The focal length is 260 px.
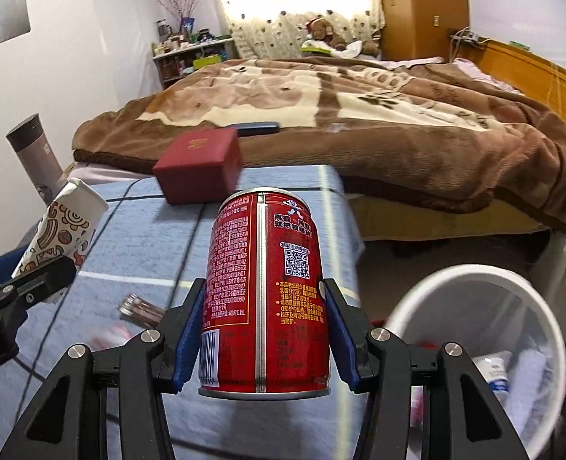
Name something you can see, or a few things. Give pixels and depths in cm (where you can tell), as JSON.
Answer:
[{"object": "paper cup", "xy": [65, 233], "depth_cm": 11.2}, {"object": "red drink can", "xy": [263, 300], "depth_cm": 8.2}, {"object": "white round bin", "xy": [478, 343]}]

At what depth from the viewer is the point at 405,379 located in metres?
0.057

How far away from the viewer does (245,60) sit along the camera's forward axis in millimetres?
1395

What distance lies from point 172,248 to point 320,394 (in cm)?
25.3

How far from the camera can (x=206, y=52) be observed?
1825 mm

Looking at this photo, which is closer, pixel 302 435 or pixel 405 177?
pixel 302 435

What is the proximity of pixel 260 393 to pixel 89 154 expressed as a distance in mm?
758

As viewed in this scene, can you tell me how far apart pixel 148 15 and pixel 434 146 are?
249.9cm

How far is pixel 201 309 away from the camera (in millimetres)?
92

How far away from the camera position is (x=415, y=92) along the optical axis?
80.7cm

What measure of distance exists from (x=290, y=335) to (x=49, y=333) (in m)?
0.307

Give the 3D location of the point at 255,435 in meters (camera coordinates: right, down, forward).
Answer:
(-0.016, 0.148, 0.142)

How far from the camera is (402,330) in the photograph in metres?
0.193

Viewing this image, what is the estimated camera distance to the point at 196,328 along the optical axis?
8.5 centimetres

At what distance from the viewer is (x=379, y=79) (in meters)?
0.953

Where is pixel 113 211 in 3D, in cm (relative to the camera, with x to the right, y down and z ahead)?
(-26.8, -2.8, 34.8)

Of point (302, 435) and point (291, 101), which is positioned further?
point (291, 101)

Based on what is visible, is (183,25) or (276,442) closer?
(276,442)
